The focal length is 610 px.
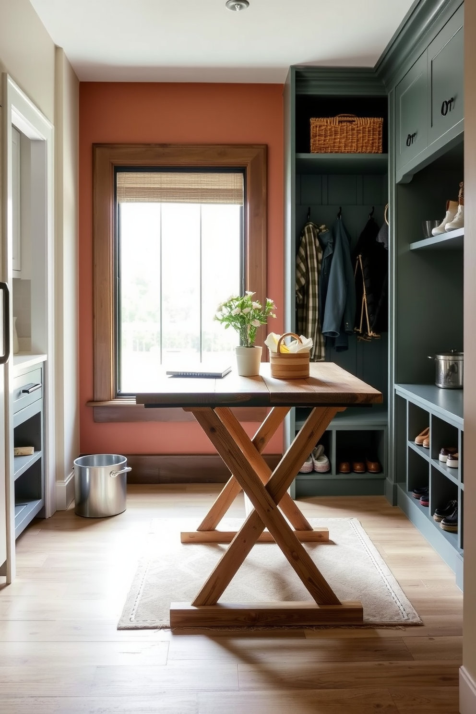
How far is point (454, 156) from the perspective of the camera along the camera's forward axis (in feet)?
10.6

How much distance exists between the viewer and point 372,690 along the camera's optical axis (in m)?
1.89

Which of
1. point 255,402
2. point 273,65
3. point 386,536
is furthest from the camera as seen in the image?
point 273,65

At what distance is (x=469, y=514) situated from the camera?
1.77 m

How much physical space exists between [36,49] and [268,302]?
6.22ft

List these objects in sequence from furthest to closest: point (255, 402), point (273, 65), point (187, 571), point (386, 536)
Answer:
1. point (273, 65)
2. point (386, 536)
3. point (187, 571)
4. point (255, 402)

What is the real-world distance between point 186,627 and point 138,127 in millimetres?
3234

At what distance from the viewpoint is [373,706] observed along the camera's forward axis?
71.3 inches

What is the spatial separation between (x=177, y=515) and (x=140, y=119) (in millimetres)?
2634

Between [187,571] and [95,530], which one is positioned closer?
[187,571]

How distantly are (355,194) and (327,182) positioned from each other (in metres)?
0.21

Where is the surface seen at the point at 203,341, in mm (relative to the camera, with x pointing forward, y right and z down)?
(4340, -244, -108)

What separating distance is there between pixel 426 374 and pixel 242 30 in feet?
7.35

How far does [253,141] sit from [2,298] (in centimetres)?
230

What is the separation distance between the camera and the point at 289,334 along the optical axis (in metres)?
2.60

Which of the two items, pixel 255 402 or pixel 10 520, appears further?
pixel 10 520

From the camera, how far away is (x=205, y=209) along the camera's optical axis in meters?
4.29

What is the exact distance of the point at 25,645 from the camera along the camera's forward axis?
214 centimetres

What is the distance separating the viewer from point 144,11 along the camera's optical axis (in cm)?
319

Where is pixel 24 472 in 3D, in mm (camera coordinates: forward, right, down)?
(3318, -1160, 628)

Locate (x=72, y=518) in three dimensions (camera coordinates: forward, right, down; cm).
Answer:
(348, -95, 93)

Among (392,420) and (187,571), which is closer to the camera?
(187,571)

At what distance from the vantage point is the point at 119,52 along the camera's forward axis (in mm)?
3678
